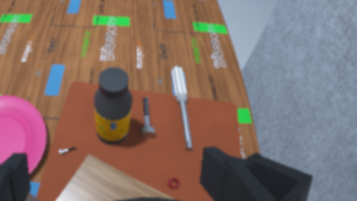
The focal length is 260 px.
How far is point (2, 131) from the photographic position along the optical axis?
29.9cm

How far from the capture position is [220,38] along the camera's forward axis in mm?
494

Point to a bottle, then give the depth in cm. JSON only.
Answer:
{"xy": [112, 105], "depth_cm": 26.0}

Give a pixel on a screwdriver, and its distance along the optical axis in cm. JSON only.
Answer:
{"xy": [181, 102], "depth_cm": 38.0}

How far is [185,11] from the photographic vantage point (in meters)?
0.52

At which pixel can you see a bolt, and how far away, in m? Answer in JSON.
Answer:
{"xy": [146, 117], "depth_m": 0.353}

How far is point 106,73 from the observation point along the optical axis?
0.825ft

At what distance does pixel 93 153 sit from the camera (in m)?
0.32

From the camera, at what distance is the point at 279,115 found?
834 millimetres

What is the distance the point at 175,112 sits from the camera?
383 mm

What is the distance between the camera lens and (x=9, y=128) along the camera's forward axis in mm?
304
